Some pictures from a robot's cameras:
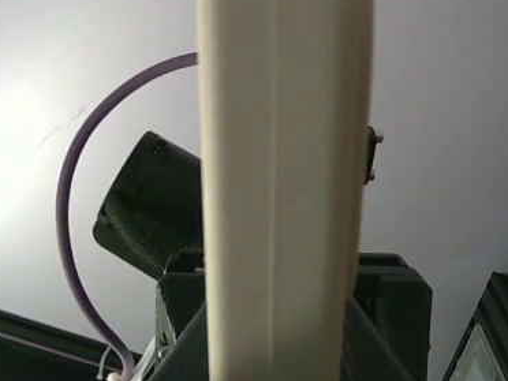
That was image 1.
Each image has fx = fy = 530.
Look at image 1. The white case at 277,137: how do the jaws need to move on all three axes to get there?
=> Move the gripper 0.1 cm left, 5.0 cm up and 2.9 cm back.
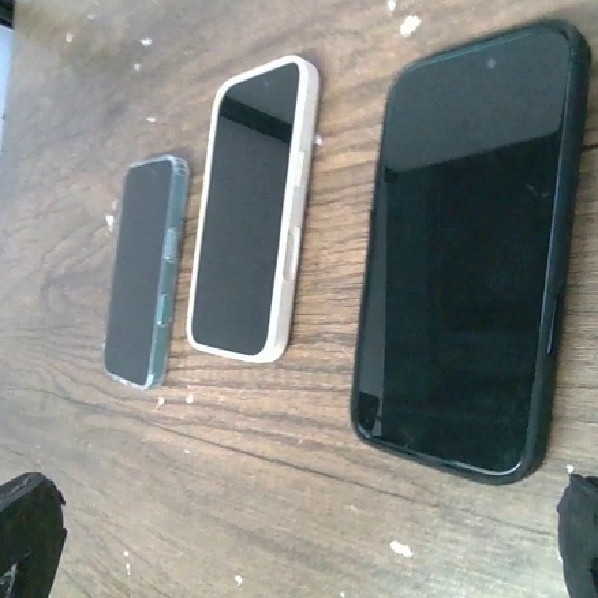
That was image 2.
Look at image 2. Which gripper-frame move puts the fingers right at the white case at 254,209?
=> It needs 2.8 cm left, 0.6 cm up and 19.5 cm forward.
